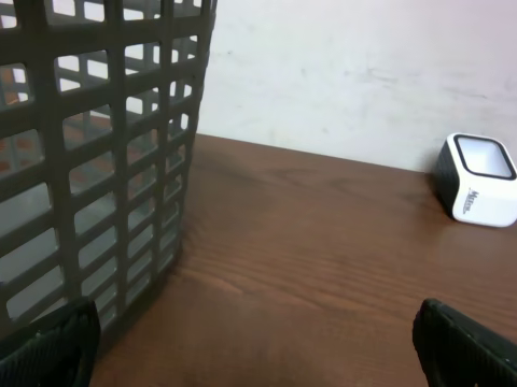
Input: Along the line the hand is pointing, how far ahead of the fingertips does the large grey plastic basket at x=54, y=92 lie in millimeters?
Output: 53 millimeters.
Input: From the wrist camera view, is the large grey plastic basket on the gripper's left side?
Output: Yes.
